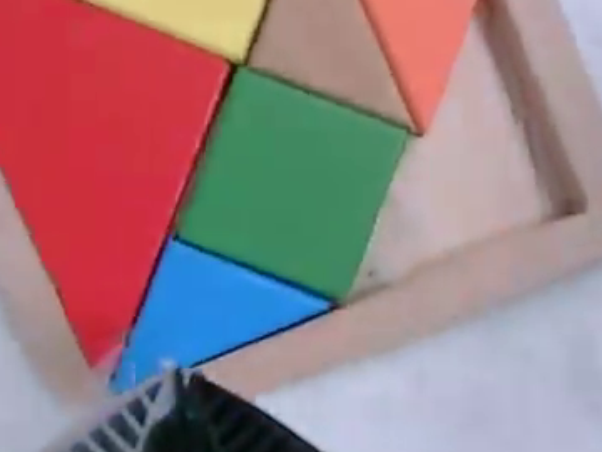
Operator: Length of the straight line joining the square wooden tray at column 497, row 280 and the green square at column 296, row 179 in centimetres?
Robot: 4.4 centimeters
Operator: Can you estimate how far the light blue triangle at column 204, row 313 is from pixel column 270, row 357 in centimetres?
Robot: 1.6 centimeters
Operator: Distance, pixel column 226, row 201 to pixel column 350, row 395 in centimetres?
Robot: 4.9 centimeters
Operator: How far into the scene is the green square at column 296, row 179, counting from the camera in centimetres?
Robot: 14.7 centimeters
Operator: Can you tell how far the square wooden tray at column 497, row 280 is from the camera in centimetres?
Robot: 15.3 centimeters
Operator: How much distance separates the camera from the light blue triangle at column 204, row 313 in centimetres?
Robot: 14.7 centimeters
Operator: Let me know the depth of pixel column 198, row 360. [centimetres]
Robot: 14.7 centimeters
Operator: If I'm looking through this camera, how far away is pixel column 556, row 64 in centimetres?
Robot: 15.2 centimeters
